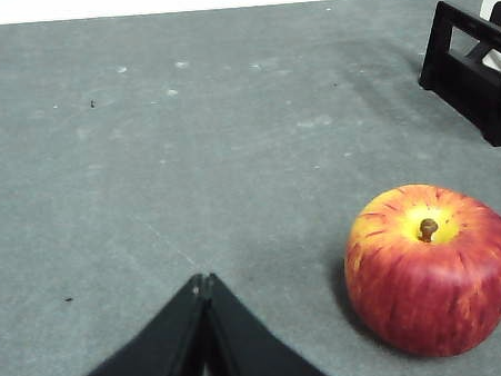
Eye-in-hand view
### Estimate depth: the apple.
Roughly 20.6 centimeters.

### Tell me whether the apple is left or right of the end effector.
Right.

